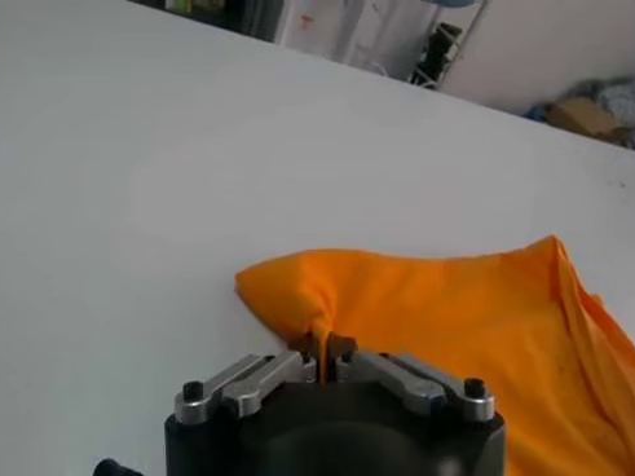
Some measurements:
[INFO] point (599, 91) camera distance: 230 centimetres
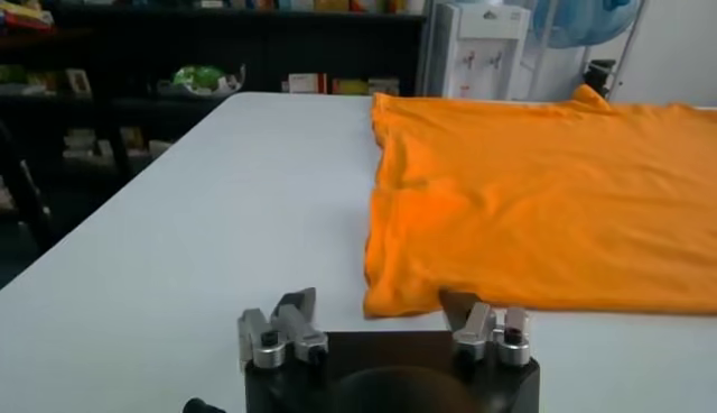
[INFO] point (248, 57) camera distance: 175 centimetres
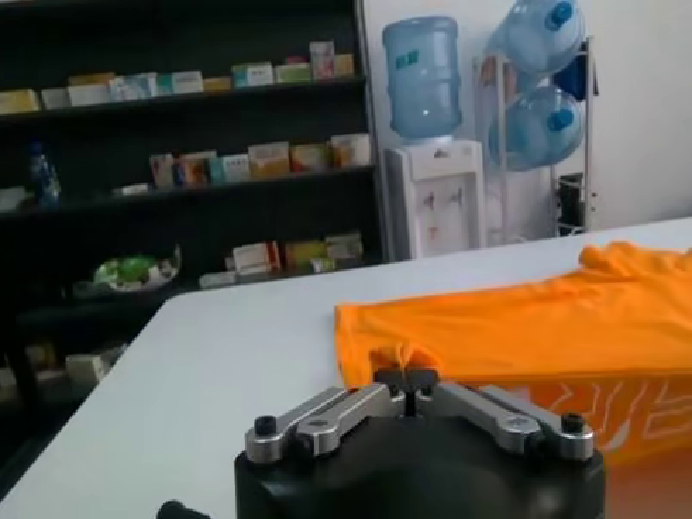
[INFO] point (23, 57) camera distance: 172 centimetres
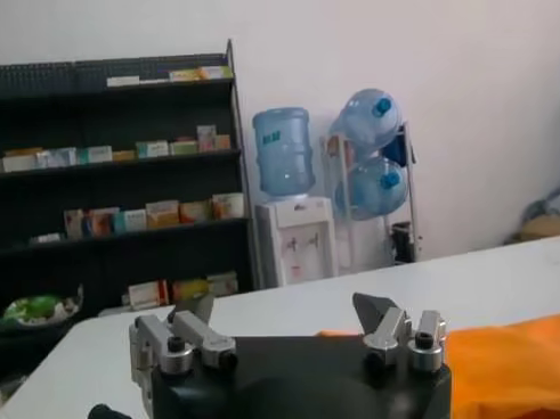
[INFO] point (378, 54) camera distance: 205 centimetres
